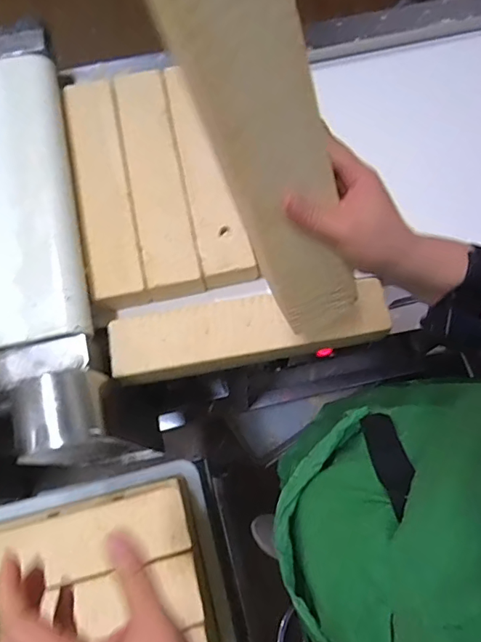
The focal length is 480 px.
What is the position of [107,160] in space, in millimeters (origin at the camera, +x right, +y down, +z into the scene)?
(-188, -227, 678)

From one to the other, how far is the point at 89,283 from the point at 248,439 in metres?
0.953

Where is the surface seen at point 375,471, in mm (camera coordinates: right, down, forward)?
(122, 136, 430)

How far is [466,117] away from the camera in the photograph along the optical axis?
3.105 ft

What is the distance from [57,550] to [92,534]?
0.047m

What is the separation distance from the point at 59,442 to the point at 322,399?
3.525 feet

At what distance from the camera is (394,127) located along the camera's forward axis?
0.967 meters

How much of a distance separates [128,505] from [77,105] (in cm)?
57.4

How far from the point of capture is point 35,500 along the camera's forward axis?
71.4 cm

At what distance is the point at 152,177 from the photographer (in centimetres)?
67.5

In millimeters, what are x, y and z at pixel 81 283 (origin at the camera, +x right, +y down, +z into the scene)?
(-207, -49, 620)

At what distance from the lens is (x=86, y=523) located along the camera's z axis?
0.588m

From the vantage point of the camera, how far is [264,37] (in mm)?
293

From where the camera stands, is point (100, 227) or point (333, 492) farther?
point (100, 227)

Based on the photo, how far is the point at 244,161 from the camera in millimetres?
351

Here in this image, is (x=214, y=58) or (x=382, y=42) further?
(x=382, y=42)

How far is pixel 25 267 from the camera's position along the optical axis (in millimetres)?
604

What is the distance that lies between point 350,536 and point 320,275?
235 millimetres

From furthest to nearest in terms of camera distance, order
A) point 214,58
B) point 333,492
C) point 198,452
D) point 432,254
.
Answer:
point 198,452 → point 333,492 → point 432,254 → point 214,58

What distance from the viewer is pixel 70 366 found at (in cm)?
55.4

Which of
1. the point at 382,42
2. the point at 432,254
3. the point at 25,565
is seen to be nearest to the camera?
the point at 432,254

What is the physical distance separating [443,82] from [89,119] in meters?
0.642
